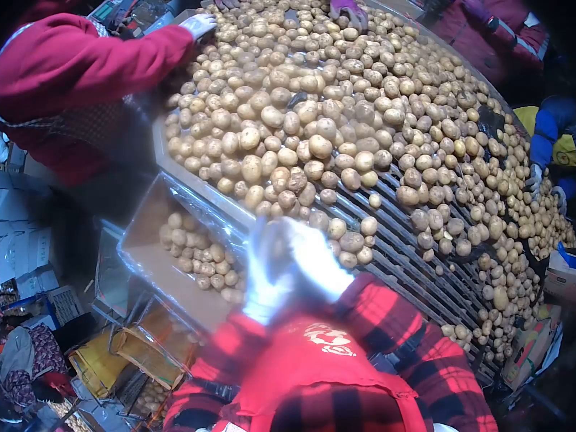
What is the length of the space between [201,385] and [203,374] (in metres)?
0.022

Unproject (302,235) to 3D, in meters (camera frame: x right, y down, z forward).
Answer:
(0.022, 0.030, 0.339)

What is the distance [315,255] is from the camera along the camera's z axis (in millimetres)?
323

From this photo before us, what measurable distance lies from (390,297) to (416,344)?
0.319 feet

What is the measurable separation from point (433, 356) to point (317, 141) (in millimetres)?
442

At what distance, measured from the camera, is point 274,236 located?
13.33 inches

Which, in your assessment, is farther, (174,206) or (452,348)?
(174,206)

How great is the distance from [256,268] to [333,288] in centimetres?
12.4

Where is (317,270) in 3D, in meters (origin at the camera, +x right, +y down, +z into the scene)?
(0.043, 0.079, 0.312)

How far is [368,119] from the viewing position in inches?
18.69

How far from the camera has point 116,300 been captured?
646 mm

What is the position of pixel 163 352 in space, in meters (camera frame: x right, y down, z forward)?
(-0.434, 0.464, 0.570)

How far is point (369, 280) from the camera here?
0.316 meters

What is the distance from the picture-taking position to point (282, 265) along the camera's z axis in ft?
1.102

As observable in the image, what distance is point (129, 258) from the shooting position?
1.563ft

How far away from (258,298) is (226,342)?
0.095 meters

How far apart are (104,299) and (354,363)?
0.880m

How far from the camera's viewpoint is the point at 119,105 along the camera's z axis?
1.420 ft

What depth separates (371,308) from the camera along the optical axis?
284 mm
